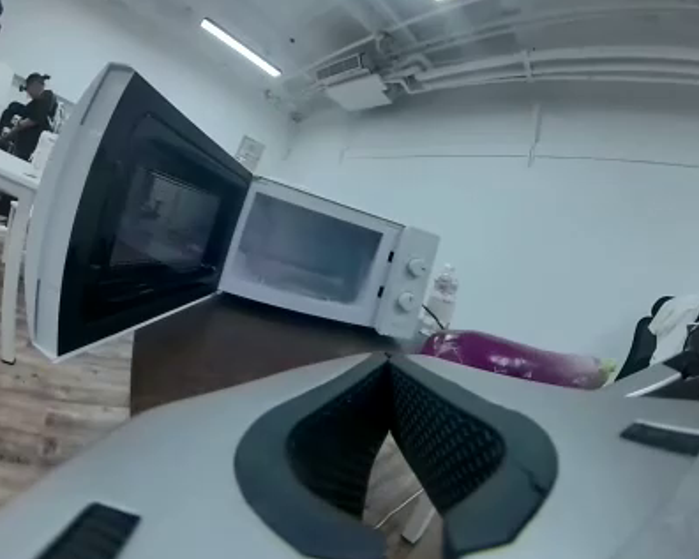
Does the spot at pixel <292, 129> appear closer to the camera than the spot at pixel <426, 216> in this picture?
No.
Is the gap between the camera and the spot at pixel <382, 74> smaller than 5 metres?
Yes.
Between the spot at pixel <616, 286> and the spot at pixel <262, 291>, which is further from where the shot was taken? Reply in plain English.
The farther one is the spot at pixel <616, 286>.
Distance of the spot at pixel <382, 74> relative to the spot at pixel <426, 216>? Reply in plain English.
Estimated: 1.76 metres.
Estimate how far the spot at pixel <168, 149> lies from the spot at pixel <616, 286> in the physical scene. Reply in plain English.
2.27 metres or so.
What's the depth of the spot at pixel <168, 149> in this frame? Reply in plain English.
About 0.23 metres.
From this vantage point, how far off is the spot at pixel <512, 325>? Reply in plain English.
Close to 1.81 metres.
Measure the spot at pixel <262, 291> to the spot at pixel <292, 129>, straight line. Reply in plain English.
Looks like 4.96 metres.
